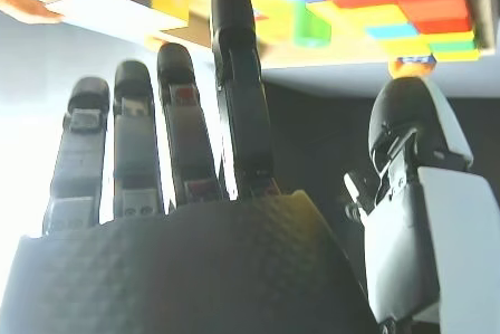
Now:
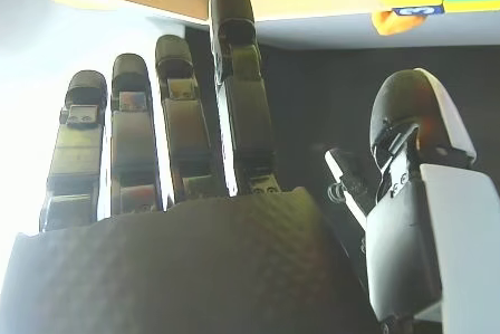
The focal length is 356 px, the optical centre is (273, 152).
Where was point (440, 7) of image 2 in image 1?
[431, 56]
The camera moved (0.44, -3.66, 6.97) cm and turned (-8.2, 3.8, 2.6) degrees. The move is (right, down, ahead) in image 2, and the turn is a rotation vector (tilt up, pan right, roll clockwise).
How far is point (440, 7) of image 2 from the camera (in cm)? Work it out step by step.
In image 1: (431, 56)
Lens distortion: small
Without the rotation = (431, 56) rotated by (8.2, -3.8, -2.6) degrees = (405, -5)
Parallax in x = 405 - 440 = -35 px
Pixels from centre = 405 - 273 = 132 px
Depth = (focal length * move right - pixels from centre * move ahead) / parallax = (356 * 0.44 - 132 * 6.97) / (-35) = (156.64 - 920.04) / (-35) = -763.4 / (-35) = 21.8 cm
